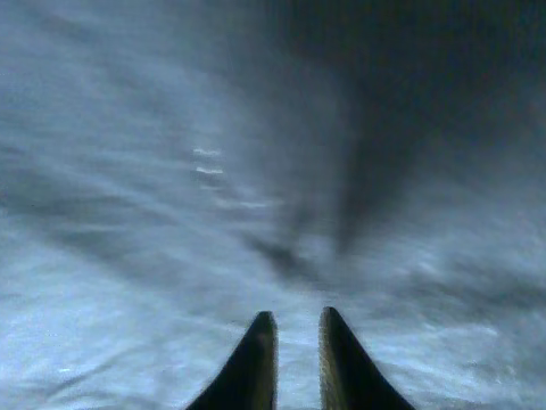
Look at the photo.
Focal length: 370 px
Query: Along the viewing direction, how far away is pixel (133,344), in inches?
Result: 6.7
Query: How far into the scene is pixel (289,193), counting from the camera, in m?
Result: 0.104
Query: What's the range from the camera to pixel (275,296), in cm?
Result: 13.0
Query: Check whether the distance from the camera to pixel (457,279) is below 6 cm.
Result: No.
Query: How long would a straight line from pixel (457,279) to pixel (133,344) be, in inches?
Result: 5.5
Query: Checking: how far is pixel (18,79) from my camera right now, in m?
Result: 0.102
